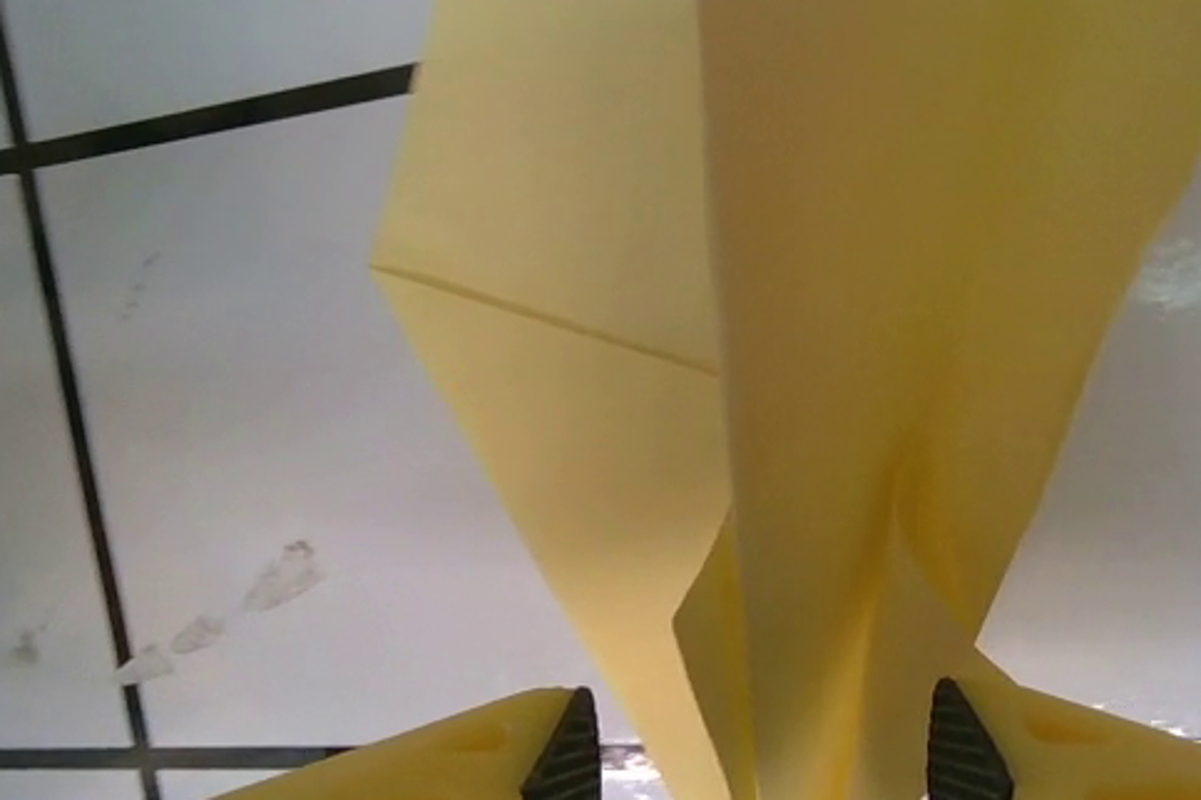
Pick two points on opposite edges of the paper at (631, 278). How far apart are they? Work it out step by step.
Real size ≈ 9.7 cm
Edges: (385, 220), (1079, 386)
Size in pixels = sqrt((1079 - 385)^2 + (386 - 220)^2) = 714 px
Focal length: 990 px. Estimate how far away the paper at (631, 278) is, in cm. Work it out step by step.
Distance from the camera = focal length * real size / size in pixels = 990 * 9.7 / 714 = 13.4 cm
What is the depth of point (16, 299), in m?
0.158
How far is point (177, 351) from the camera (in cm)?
15.2
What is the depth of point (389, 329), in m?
0.142
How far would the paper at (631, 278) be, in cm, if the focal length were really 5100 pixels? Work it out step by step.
Distance from the camera = focal length * real size / size in pixels = 5100 * 9.7 / 714 = 69.3 cm
